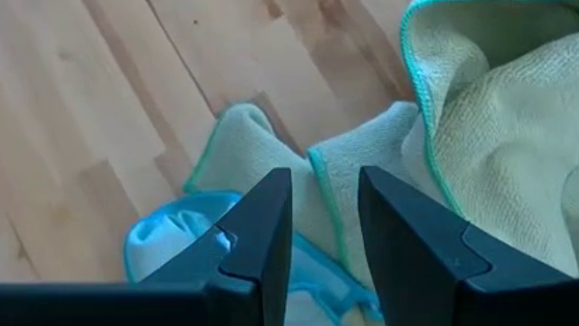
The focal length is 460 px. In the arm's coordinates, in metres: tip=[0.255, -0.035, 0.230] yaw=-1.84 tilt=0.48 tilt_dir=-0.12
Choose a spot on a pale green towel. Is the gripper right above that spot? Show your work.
Pale green towel: pixel (550, 74)
Where the gripper would land: (331, 177)
Offset right in the image ≈ 0.102 m
Offset up in the image ≈ 0.049 m
Image right, in the arm's axes = (cos(yaw), sin(yaw)) = (cos(-1.84), sin(-1.84)) = (-0.266, -0.964)
Image up, in the arm's axes = (-sin(yaw), cos(yaw)) = (0.964, -0.266)
Move = offset right × image right + offset up × image up = 0.102 × (-0.266, -0.964) + 0.049 × (0.964, -0.266) = (0.020, -0.111) m
New position = tip + move = (0.255, -0.035) + (0.020, -0.111) = (0.275, -0.146) m
Distance to move = √(0.020² + (-0.111)²) = 0.113 m
Lined up (within 0.02 m)? 0.113 ≥ 0.02, so no
